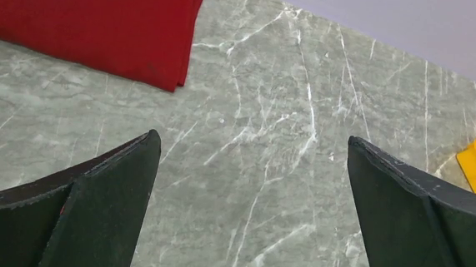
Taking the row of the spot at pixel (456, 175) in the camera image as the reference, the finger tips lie above it.
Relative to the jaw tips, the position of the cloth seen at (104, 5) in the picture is higher.
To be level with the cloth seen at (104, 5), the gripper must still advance 0.27 meters.
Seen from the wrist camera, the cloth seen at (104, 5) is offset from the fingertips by 0.20 meters to the left.
